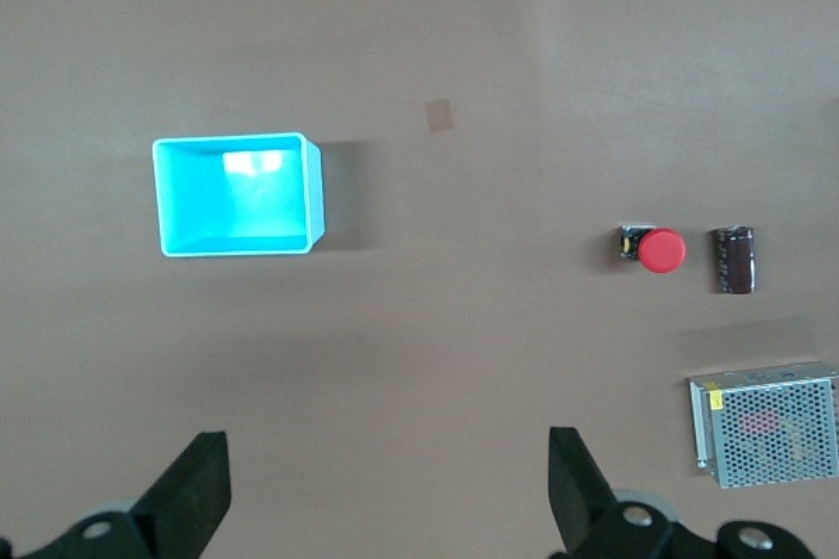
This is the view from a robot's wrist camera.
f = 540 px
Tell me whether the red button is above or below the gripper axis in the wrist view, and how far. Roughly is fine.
Should be 29 mm up.

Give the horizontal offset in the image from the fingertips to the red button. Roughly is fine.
My estimate is 211 mm to the right.

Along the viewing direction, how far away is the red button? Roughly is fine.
It's about 459 mm away.

